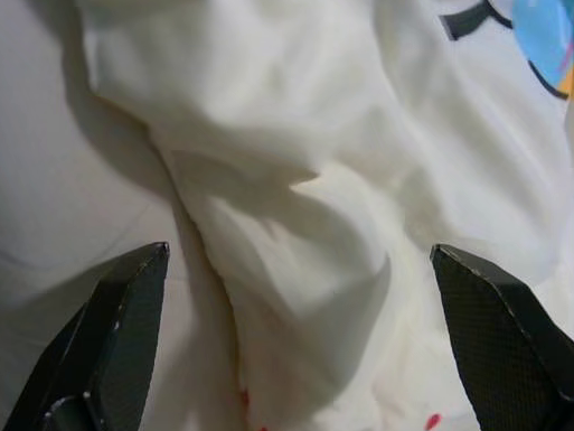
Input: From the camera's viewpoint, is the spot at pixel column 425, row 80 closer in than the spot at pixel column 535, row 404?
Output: no
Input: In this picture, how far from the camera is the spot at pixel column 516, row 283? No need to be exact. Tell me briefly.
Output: Maybe 9 cm.
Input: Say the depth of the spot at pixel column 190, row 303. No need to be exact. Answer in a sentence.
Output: I'd say 12 cm.
